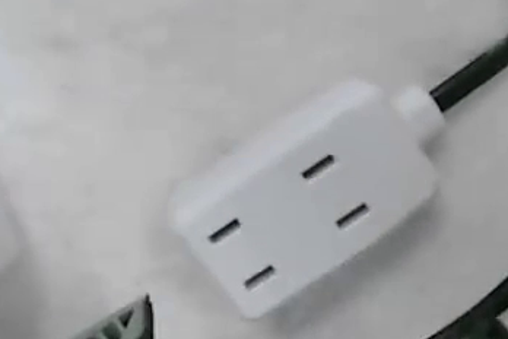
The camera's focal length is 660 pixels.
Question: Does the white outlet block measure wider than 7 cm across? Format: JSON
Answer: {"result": false}

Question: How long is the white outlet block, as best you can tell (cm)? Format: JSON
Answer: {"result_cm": 5.3}

